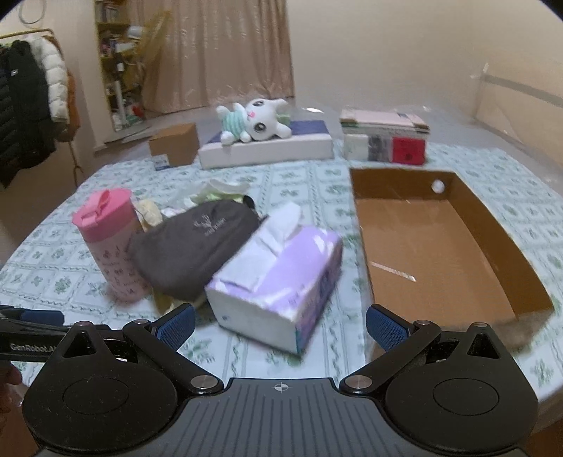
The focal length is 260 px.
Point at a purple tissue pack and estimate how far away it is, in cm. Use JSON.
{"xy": [278, 315], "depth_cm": 21.3}
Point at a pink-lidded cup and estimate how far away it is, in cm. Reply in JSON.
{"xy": [106, 223], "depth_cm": 25.9}
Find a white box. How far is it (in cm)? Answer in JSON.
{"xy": [309, 141], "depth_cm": 62.8}
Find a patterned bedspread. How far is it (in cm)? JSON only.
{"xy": [313, 184], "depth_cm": 54.2}
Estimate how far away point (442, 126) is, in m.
1.005
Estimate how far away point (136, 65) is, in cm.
156.8
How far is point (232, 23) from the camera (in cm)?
158.1
